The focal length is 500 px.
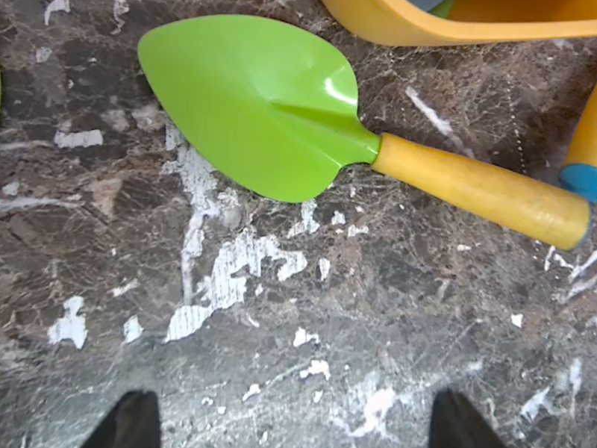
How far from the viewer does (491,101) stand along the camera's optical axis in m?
0.259

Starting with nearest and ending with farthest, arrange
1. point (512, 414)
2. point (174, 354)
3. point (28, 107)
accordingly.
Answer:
point (28, 107), point (174, 354), point (512, 414)

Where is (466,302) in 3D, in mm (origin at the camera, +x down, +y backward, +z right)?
(35, -264, 85)

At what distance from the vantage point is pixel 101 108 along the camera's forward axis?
204mm

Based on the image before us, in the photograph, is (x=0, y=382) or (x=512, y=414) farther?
(x=512, y=414)

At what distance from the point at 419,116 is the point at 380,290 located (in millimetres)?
82

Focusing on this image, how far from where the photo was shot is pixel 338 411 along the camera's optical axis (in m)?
0.247

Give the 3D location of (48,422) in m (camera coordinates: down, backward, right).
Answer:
(0.071, -0.211, -0.098)

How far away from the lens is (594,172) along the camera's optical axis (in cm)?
23.4

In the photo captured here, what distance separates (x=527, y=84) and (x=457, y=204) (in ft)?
0.278

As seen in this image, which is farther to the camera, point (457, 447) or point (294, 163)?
point (294, 163)

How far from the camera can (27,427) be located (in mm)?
209

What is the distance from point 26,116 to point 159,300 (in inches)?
3.50

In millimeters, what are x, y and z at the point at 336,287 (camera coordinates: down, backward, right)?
(26, -242, 18)

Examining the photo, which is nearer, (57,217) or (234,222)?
(57,217)

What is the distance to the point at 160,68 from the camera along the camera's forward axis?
7.55 inches

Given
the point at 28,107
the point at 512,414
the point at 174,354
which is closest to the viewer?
the point at 28,107

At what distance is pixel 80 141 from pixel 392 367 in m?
0.172

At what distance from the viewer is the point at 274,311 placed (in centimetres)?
23.4

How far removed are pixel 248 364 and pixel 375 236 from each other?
0.260 ft

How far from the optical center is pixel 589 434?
29.3 centimetres

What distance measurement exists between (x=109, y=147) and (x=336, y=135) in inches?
3.90

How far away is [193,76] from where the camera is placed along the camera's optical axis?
20.0cm
